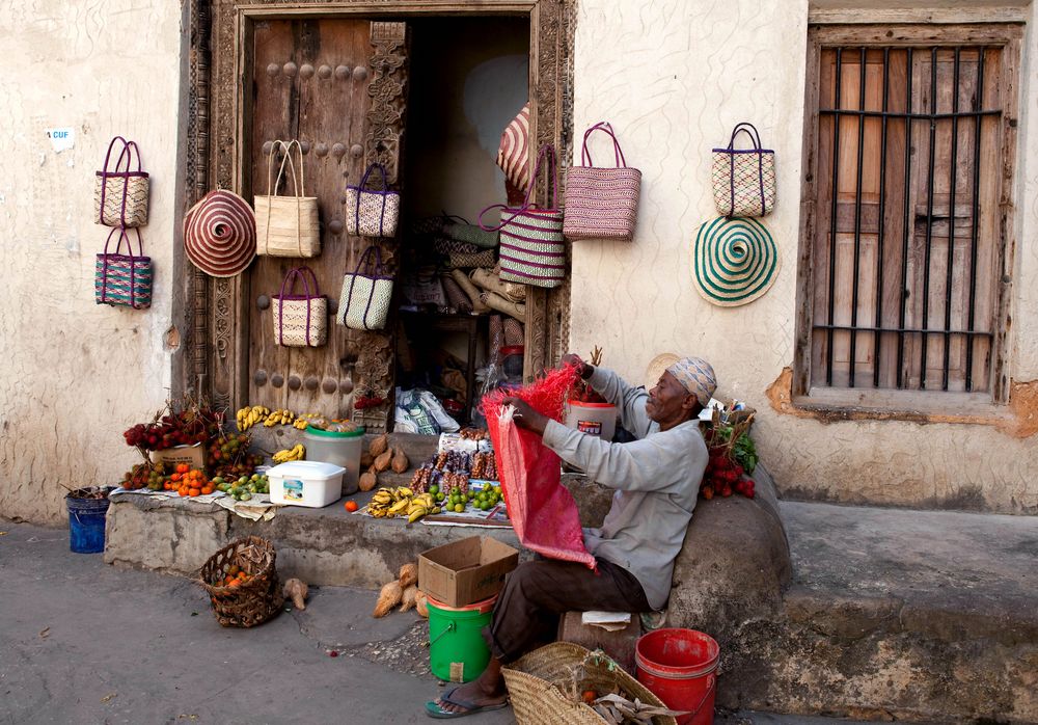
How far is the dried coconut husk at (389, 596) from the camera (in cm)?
444.5
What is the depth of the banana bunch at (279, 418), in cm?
573.8
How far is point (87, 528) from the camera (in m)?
5.379
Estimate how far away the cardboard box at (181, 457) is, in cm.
533.2
